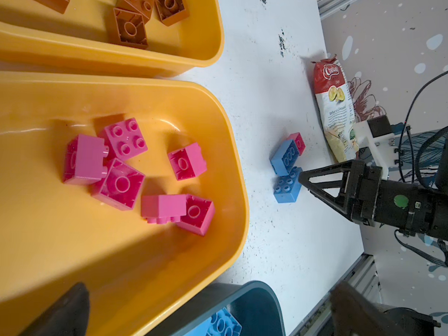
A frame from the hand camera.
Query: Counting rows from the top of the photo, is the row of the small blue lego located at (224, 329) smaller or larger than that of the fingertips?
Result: The row number is larger for the small blue lego located at (224, 329).
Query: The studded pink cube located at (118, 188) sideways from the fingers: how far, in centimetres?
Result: 7.8 centimetres left or so.
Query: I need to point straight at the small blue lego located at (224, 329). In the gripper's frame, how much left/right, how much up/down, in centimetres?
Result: It's 1.7 centimetres right and 20.3 centimetres down in the gripper's frame.
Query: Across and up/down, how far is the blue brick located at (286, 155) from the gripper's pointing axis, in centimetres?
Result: Aligning the claw with the blue brick located at (286, 155) in the gripper's own frame takes 13.4 centimetres right and 11.3 centimetres down.
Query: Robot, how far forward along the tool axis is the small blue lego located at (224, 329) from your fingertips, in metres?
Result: 0.101 metres from the fingertips.
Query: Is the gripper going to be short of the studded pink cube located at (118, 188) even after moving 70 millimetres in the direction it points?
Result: Yep
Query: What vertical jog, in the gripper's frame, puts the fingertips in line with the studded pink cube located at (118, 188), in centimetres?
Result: It's 3.5 centimetres down in the gripper's frame.
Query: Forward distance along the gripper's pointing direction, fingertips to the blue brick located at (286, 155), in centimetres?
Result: 32.0 centimetres in the pointing direction.
